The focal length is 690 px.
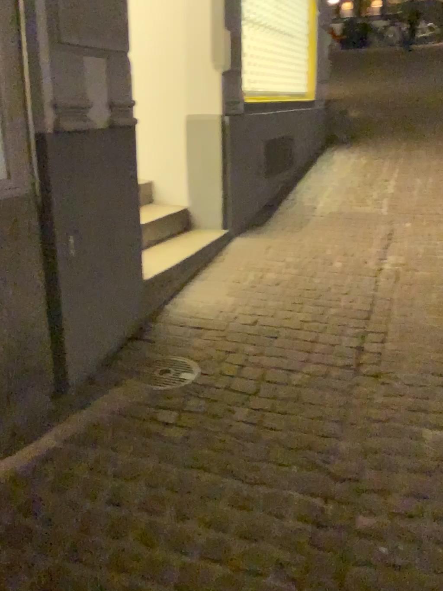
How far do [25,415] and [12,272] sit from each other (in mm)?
502

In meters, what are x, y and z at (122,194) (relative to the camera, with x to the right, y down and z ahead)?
(-0.43, -0.44, 3.02)

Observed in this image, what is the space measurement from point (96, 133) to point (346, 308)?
153 centimetres

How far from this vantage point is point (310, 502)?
6.92 ft

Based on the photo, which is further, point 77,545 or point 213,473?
point 213,473

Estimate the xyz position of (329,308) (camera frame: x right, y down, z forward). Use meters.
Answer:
(0.55, 0.07, 3.49)

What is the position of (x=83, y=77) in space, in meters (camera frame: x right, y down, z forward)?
(-0.51, -0.81, 2.57)

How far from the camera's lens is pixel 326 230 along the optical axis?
4.68 m

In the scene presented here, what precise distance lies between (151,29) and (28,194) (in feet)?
8.58

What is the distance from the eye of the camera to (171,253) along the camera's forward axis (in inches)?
157

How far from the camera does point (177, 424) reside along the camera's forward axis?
2.51m

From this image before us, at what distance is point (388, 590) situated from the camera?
1775 millimetres

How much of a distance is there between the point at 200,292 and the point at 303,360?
3.00 feet

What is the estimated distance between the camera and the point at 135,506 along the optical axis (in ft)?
6.84

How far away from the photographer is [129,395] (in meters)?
2.71

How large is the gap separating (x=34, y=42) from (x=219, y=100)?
218cm

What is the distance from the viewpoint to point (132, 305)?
316cm

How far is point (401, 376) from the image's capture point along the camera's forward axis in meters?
2.83

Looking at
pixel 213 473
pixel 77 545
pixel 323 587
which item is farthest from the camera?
pixel 213 473

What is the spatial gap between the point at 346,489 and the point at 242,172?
9.57 ft

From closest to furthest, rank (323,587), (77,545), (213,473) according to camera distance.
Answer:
(323,587) → (77,545) → (213,473)
